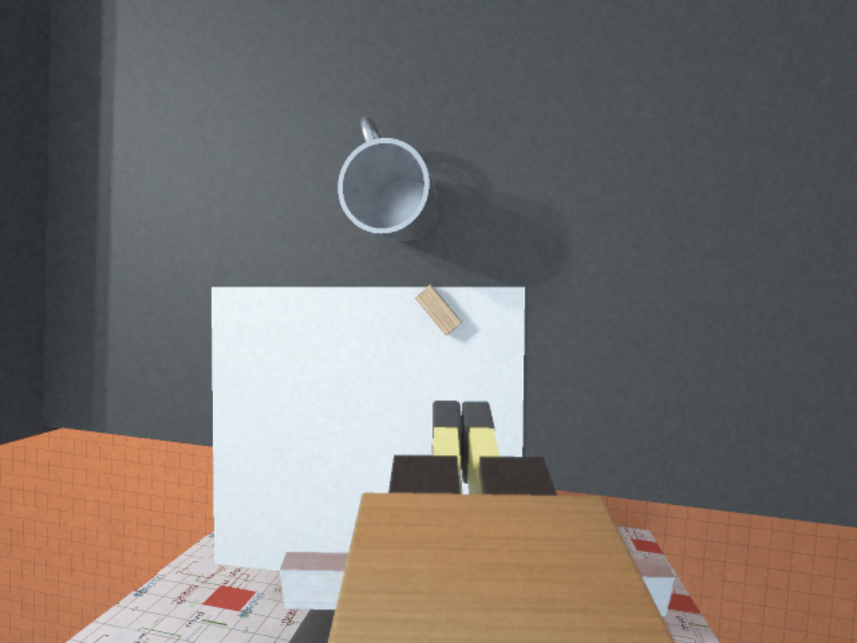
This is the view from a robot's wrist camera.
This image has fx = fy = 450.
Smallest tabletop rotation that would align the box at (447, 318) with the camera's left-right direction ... 50°
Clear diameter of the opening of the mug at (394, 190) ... 7.4 cm
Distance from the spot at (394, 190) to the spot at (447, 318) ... 15.0 cm
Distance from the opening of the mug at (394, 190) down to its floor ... 9.3 cm
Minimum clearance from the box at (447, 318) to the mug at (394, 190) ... 5.0 cm
